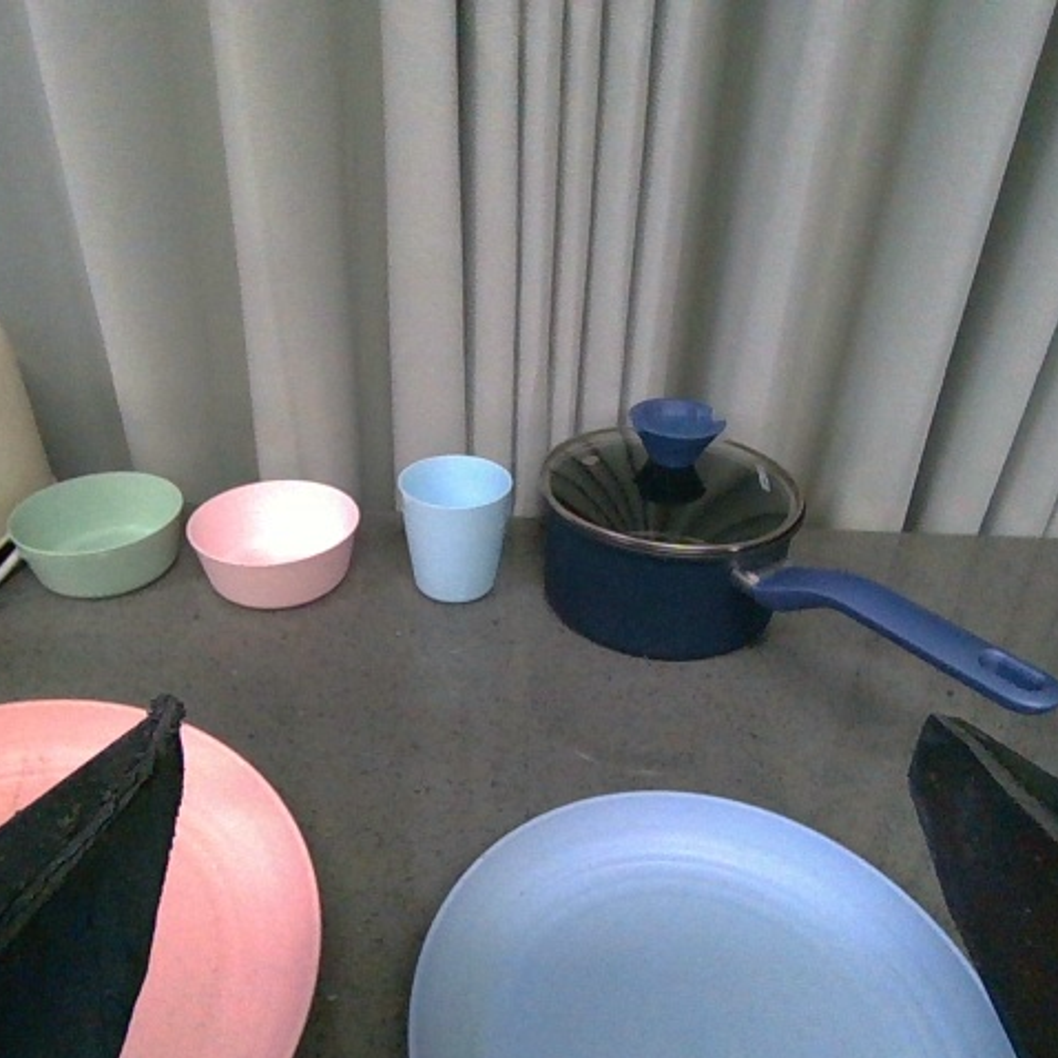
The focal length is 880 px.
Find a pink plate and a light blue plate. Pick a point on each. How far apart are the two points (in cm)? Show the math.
Pink plate: pixel (229, 986), depth ≈ 35.0 cm
Light blue plate: pixel (660, 928), depth ≈ 38.1 cm
Offset across the image ≈ 18.0 cm
Depth offset = 38.1 - 35.0 = 3.1 cm
Straight-line distance = sqrt(offset across the image^2 + depth offset^2) = sqrt(18.0^2 + 3.1^2) = 18.3 cm
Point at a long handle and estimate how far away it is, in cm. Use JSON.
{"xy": [957, 651], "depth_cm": 41.6}
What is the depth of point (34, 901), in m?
0.071
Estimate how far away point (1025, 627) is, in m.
0.584
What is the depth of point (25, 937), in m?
0.070
